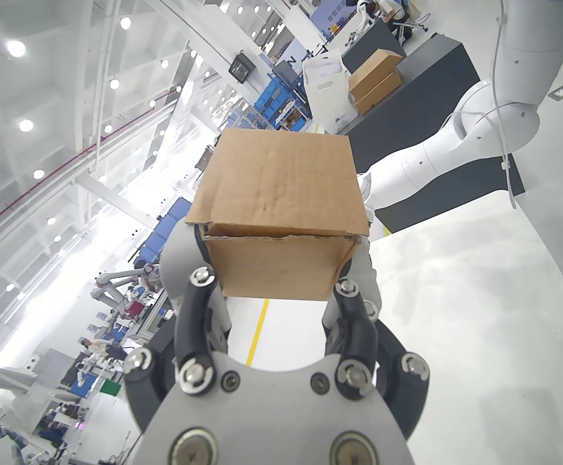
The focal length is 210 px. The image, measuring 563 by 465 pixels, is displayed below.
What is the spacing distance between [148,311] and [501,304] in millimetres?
3358

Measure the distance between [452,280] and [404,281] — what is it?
0.127 meters

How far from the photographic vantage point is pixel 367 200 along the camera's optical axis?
0.530 metres

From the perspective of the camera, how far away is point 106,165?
8.366 meters

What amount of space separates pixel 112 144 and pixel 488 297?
10.964 meters

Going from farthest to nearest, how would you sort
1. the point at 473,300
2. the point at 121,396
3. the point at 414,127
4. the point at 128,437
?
the point at 121,396
the point at 128,437
the point at 414,127
the point at 473,300

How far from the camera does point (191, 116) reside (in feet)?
27.696

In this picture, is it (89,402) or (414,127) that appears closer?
(414,127)

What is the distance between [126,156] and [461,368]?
1112.6 cm

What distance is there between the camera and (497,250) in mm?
480

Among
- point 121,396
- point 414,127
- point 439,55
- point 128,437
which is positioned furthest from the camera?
point 121,396

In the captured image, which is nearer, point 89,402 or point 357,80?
point 357,80

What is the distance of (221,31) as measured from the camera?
6.519m

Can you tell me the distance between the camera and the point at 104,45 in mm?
5761

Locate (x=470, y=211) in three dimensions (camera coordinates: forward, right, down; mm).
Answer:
(584, 572, -70)

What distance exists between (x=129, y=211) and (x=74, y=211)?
2.733 metres

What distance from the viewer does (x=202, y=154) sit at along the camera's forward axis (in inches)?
337.87

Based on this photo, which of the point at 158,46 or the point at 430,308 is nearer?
the point at 430,308

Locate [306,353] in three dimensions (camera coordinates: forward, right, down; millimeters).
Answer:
(1589, 247, 904)

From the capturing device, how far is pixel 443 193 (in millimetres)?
1194

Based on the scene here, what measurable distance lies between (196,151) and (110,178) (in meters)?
3.859

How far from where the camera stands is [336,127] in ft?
3.885

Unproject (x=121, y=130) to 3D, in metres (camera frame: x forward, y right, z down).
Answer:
(8.131, -6.186, -4.244)
